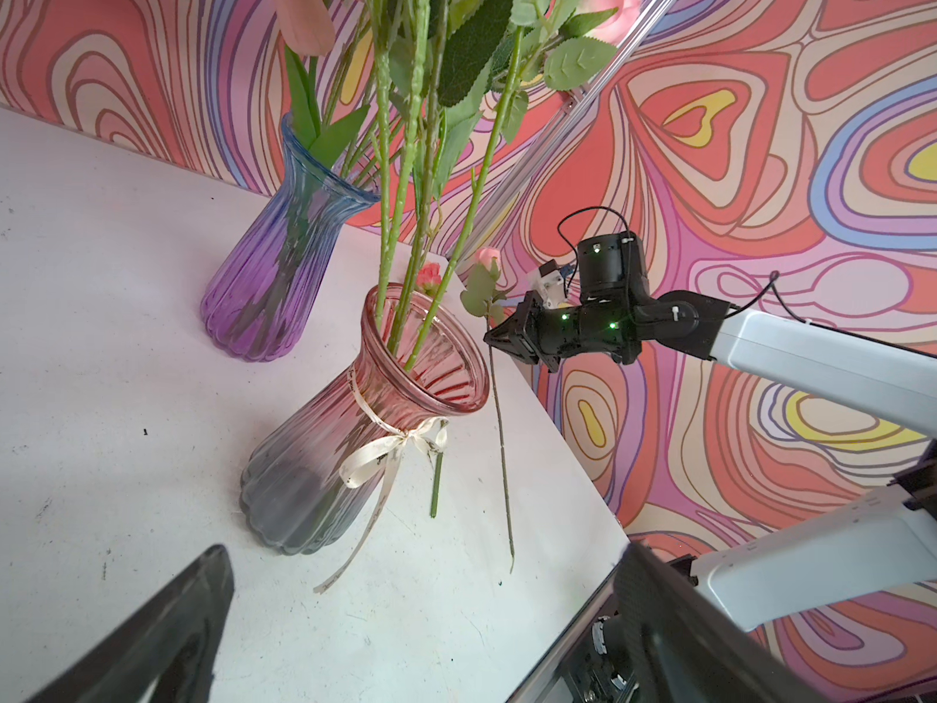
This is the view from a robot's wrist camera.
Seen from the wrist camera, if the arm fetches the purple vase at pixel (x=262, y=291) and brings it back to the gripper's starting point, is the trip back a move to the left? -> no
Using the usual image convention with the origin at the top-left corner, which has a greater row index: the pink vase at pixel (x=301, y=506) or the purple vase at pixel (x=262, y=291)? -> the pink vase
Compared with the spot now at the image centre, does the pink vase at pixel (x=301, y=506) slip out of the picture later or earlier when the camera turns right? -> earlier
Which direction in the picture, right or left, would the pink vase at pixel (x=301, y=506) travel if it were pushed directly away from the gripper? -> left
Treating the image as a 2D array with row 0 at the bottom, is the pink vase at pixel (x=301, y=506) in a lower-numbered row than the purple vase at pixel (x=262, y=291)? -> yes
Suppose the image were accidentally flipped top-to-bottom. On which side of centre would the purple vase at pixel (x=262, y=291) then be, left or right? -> left
